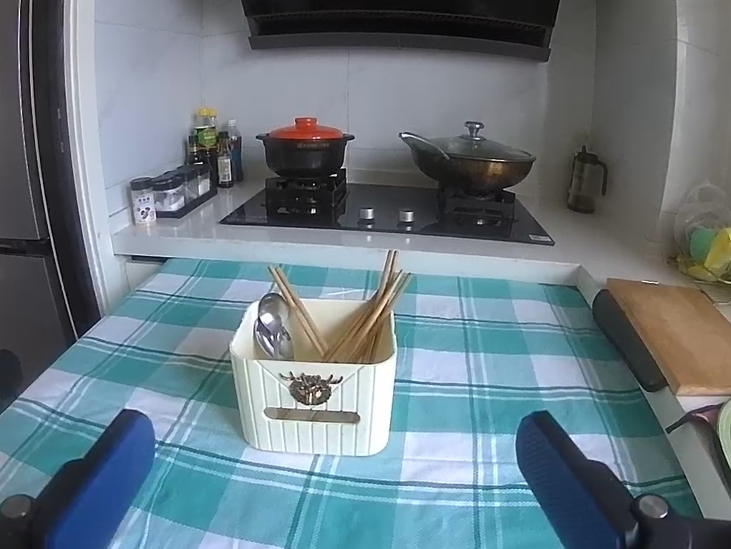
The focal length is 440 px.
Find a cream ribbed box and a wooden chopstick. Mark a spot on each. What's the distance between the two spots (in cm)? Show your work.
Cream ribbed box: at (270, 388), depth ≈ 42.0 cm
Wooden chopstick: at (278, 275), depth ≈ 52.2 cm
Gap across the image ≈ 11.2 cm
Depth gap = 52.2 − 42.0 = 10.2 cm
Straight-line distance = √(gap across the image² + depth gap²) = √(11.2² + 10.2²) = 15.1 cm
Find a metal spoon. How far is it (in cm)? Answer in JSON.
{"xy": [270, 334], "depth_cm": 50.9}
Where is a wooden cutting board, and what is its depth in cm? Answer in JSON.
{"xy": [700, 353], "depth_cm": 45.0}
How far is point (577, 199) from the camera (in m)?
1.172
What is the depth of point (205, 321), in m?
0.713
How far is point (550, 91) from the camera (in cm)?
116.5
